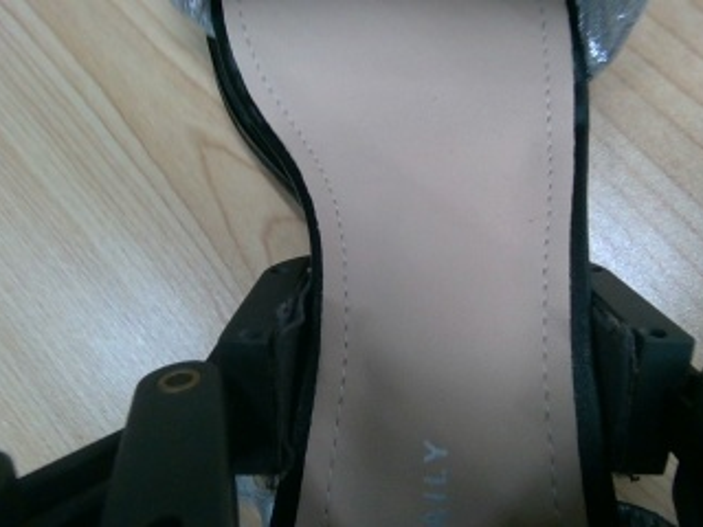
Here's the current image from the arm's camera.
Less than 2 in between the lens and pixel (12, 154)?
A: No
B: Yes
A
distance camera pixel (128, 449)
A: 11 in
B: 5 in
C: 2 in
C
camera to pixel (150, 31) distance pls
A: 5 in
B: 9 in
A
